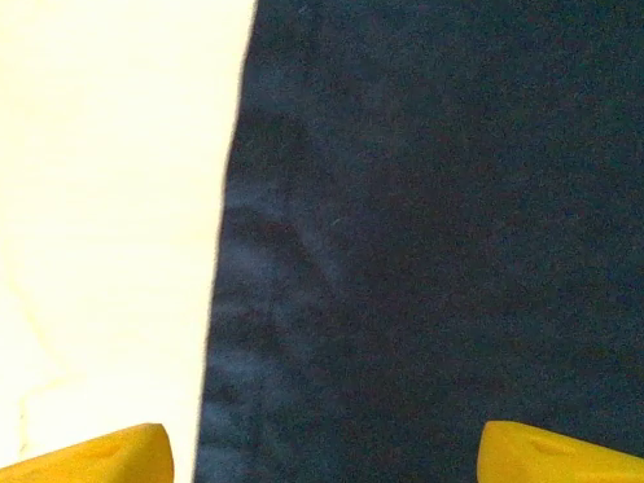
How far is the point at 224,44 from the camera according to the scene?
18.6cm

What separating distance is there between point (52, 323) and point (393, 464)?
13.9 cm

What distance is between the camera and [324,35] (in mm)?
179

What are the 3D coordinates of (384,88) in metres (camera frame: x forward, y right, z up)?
(0.174, 0.021, 0.051)

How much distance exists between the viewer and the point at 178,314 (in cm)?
18.6

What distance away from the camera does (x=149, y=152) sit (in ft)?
0.625

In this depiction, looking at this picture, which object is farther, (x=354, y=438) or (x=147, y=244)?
(x=147, y=244)

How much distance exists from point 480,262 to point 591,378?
0.161ft

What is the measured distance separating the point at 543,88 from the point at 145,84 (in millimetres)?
140

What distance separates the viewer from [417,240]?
168 mm

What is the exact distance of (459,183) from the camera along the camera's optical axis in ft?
0.548

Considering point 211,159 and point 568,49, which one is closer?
point 568,49

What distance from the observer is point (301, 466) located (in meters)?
0.172

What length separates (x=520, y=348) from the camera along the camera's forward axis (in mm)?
161

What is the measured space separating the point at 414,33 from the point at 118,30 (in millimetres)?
111

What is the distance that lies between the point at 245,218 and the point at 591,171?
0.114 metres

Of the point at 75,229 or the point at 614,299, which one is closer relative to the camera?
the point at 614,299

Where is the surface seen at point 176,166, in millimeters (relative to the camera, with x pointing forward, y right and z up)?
(188, -54, 28)

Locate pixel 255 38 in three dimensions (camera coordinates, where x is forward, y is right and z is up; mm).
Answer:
(184, -24, 73)

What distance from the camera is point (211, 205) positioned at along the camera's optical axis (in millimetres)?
185

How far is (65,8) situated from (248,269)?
0.127 m
